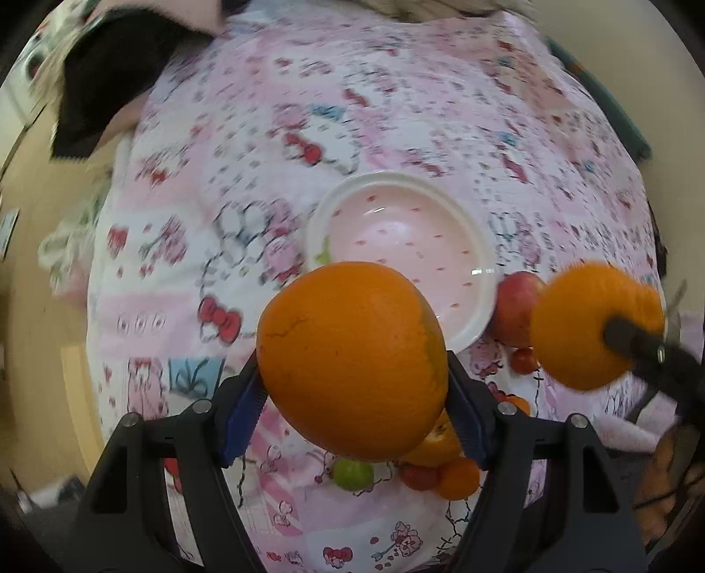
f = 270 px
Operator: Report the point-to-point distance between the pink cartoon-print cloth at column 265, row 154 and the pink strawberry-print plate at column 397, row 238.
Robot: 0.176 meters
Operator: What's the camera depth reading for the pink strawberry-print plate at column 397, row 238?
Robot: 0.283 meters
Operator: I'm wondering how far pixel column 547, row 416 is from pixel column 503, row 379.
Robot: 0.099 meters
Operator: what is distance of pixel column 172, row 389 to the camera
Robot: 0.170 meters
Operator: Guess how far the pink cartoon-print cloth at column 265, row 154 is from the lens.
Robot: 0.269 meters
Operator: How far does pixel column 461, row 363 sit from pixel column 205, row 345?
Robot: 0.241 meters
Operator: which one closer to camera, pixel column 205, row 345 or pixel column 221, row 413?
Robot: Pixel column 221, row 413
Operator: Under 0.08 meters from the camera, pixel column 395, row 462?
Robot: Nope
